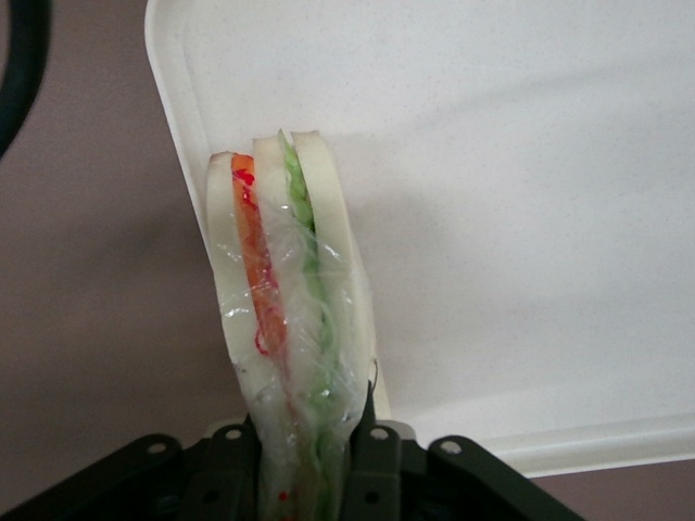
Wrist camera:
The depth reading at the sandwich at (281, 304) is 0.124 m.
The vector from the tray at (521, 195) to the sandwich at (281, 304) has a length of 0.123 m.
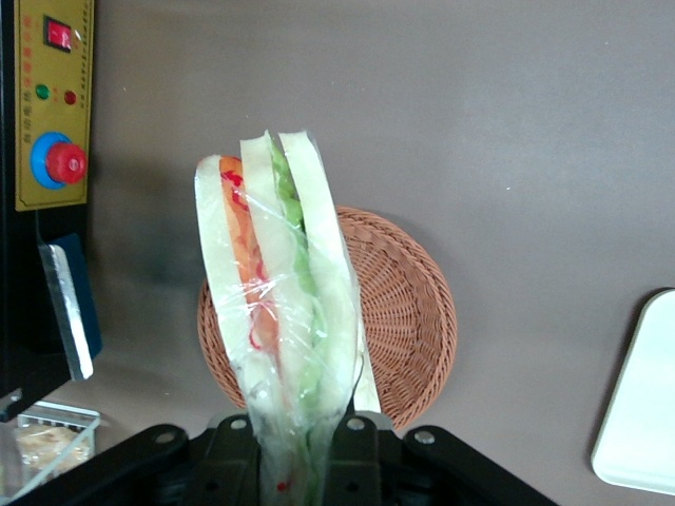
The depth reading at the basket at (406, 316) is 0.486 m.
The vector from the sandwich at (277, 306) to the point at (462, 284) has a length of 0.377 m.
